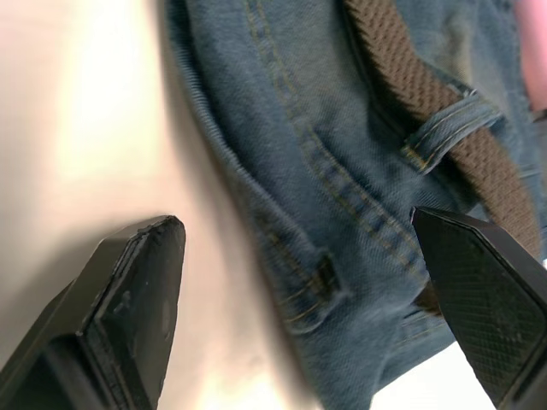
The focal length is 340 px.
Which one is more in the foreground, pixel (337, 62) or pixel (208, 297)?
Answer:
Pixel (208, 297).
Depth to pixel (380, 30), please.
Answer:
Approx. 0.130 metres.
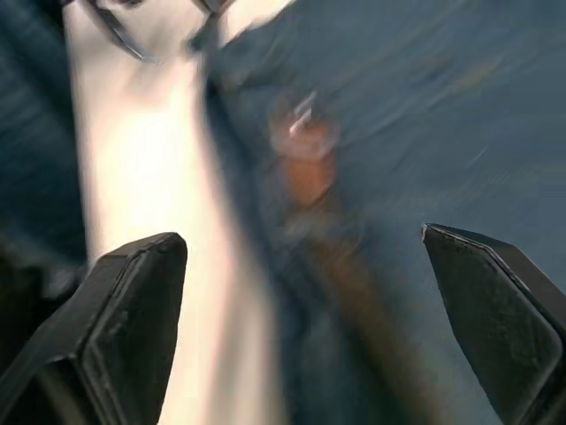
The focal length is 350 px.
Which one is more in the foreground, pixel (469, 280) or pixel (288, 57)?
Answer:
Pixel (469, 280).
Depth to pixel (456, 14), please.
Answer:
Approx. 0.270 metres.
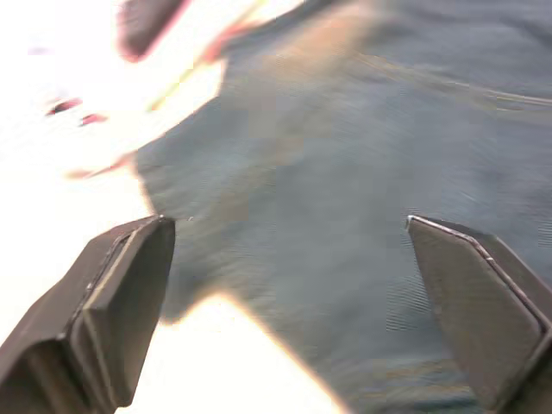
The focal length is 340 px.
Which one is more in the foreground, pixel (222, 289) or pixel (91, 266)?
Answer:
Pixel (91, 266).
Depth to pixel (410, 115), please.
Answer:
Approx. 0.168 metres.
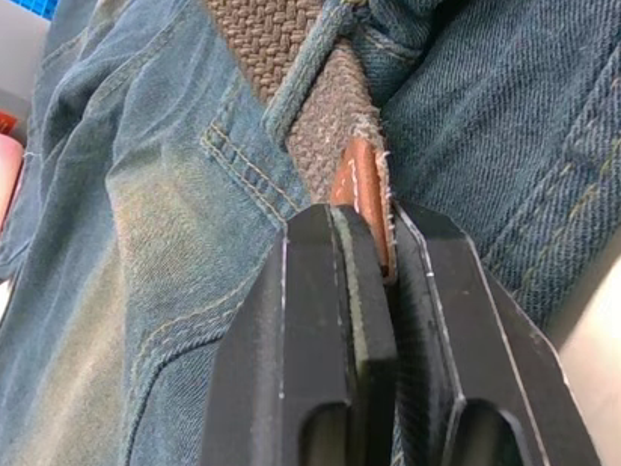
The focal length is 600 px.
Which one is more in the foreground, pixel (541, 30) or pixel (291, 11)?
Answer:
Pixel (541, 30).
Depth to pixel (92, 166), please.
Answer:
Approx. 0.288 metres.
